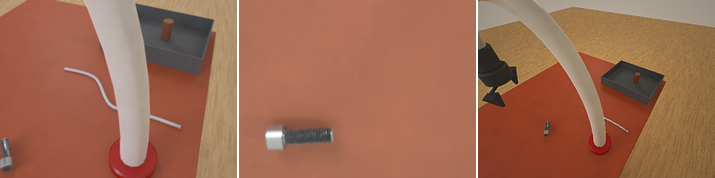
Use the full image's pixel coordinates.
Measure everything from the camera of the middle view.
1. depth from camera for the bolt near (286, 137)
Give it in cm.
29.6 cm
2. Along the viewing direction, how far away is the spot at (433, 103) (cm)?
30.4 cm
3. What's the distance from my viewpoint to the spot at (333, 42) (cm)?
27.8 cm
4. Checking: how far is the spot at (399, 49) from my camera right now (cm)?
28.1 cm
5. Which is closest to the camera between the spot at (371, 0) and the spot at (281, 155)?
The spot at (371, 0)
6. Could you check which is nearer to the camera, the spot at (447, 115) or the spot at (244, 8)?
The spot at (244, 8)
